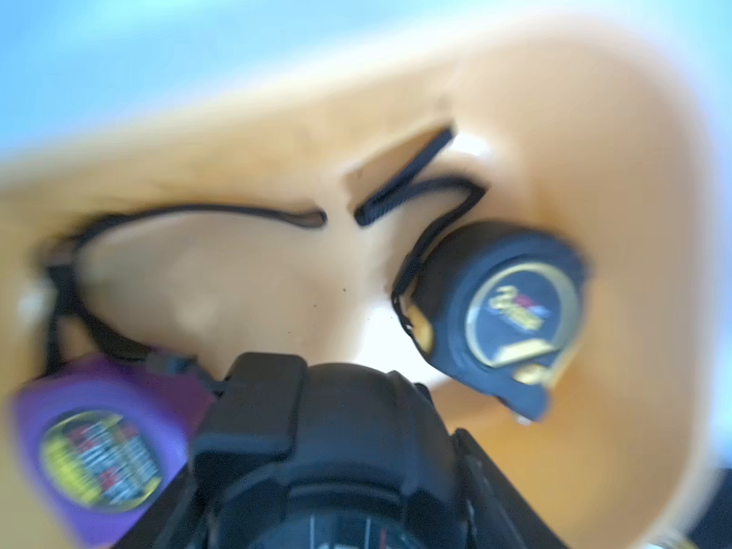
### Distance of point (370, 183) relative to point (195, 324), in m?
Somewhere around 0.097 meters.

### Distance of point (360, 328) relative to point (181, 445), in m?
Somewhere around 0.081 meters.

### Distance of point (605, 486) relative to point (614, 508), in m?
Somewhere around 0.006 meters.

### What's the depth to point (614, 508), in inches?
It's roughly 4.6 inches from the lens.

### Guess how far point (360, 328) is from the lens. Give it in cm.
14.5 centimeters from the camera.

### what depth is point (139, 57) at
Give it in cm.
It's 10.9 centimeters away.

